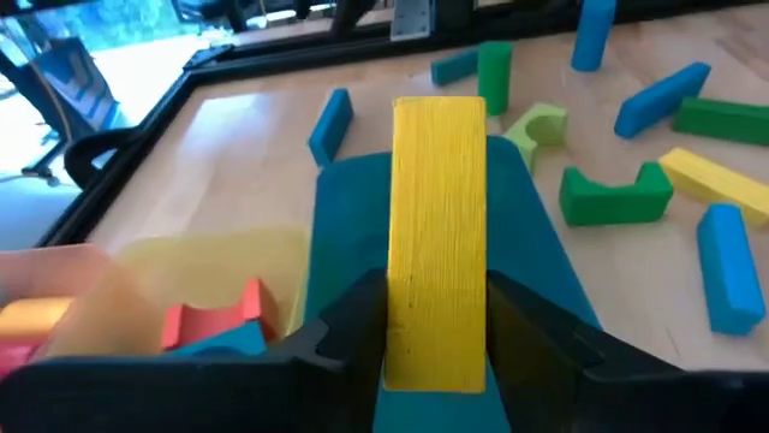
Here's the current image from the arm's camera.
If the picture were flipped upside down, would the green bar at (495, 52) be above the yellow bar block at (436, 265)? No
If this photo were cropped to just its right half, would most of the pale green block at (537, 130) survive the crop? Yes
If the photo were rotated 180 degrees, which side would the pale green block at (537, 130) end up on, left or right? Left
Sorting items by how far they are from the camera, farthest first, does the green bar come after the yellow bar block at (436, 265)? No
